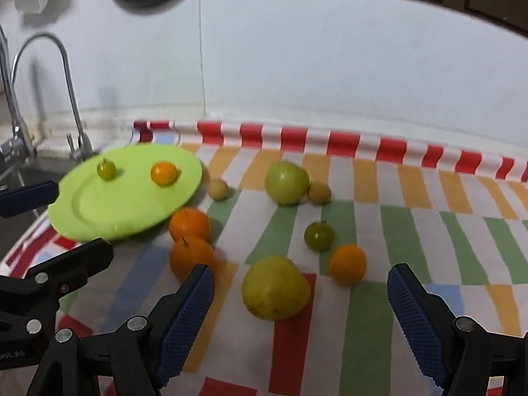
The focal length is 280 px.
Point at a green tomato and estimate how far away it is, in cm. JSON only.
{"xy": [318, 235], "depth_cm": 25.1}
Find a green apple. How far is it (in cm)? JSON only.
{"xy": [288, 181], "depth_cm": 29.5}
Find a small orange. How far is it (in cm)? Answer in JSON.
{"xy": [348, 263], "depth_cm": 21.9}
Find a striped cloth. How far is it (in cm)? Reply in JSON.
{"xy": [325, 387], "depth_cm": 15.4}
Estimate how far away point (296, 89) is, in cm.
39.2
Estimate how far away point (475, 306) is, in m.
0.20
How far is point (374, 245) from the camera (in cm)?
26.8
